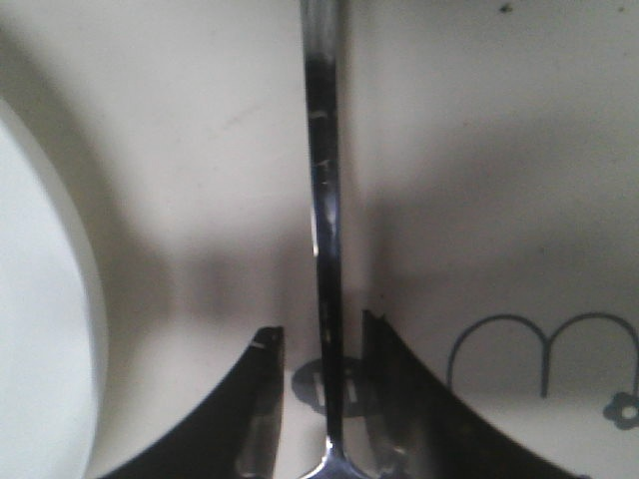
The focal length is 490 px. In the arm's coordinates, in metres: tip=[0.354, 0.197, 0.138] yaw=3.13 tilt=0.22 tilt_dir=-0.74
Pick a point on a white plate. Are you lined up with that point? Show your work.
White plate: at (52, 313)
Spot straight below the gripper: (338, 333)
Error right in the picture: about -0.076 m
Error up in the picture: about 0.007 m
Picture right, in the arm's axes = (cos(yaw), sin(yaw)) = (cos(3.13), sin(3.13)) = (-1.000, 0.012)
Picture up, in the arm's axes = (-sin(yaw), cos(yaw)) = (-0.012, -1.000)
Move = error right * picture right + error up * picture up = -0.076 * (-1.000, 0.012) + 0.007 * (-0.012, -1.000) = (0.076, -0.008) m
Goal = tip + move = (0.354, 0.197) + (0.076, -0.008) = (0.430, 0.189) m
Length of the move = sqrt(0.076^2 + (-0.008)^2) = 0.076 m
Lined up (within 0.02 m)? 0.076 >= 0.02, so no
